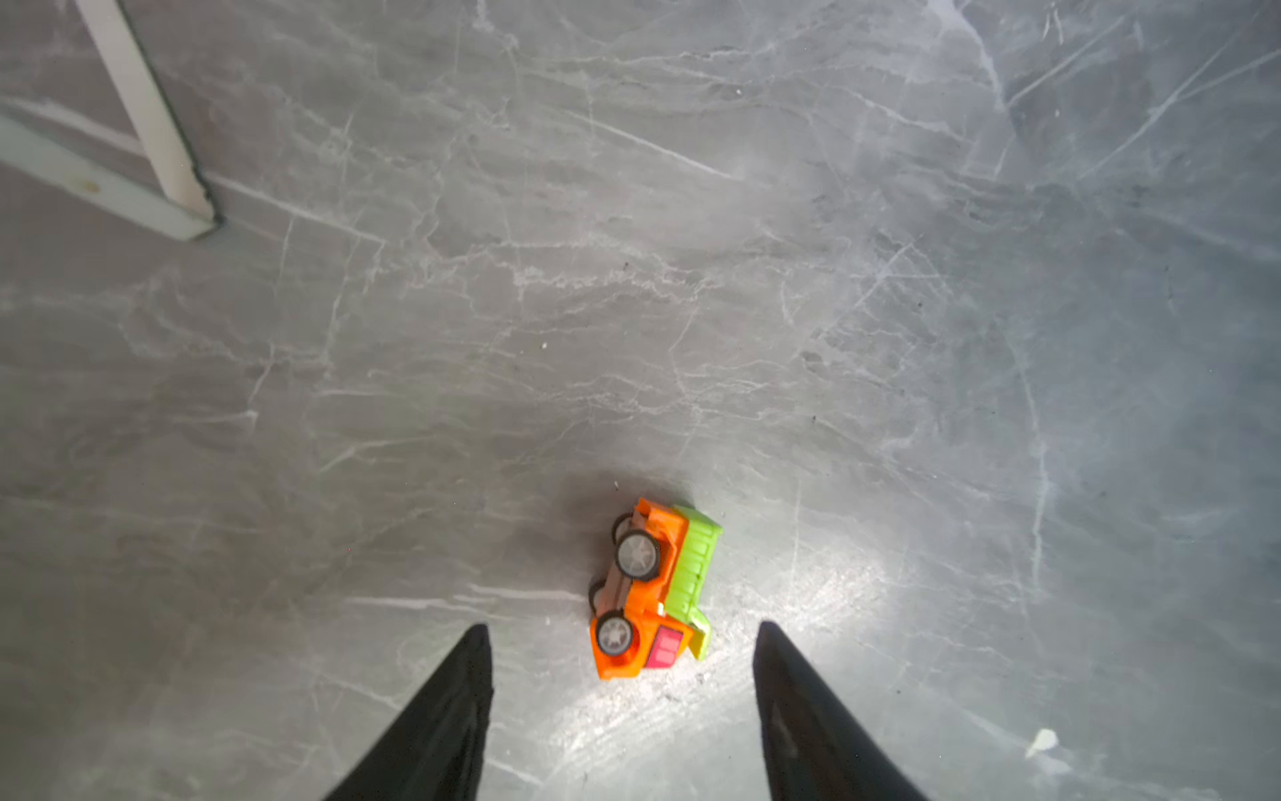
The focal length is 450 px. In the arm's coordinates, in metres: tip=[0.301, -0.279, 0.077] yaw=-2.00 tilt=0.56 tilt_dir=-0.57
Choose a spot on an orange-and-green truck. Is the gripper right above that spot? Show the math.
Orange-and-green truck: pixel (652, 590)
Where the gripper would land: (616, 590)
Gap right in the picture ≈ 0.010 m
Gap up in the picture ≈ 0.000 m
Picture right, in the arm's axes = (cos(yaw), sin(yaw)) = (cos(-2.00), sin(-2.00)) = (-0.416, -0.909)
Picture up, in the arm's axes = (-sin(yaw), cos(yaw)) = (0.909, -0.416)
Move = gap right × picture right + gap up × picture up = 0.010 × (-0.416, -0.909) + 0.000 × (0.909, -0.416) = (-0.004, -0.009) m
New position = tip + move = (0.301, -0.279) + (-0.004, -0.009) = (0.297, -0.288) m
Length of the move = √((-0.004)² + (-0.009)²) = 0.010 m
Lined up (within 0.02 m)? 0.010 < 0.02, so yes
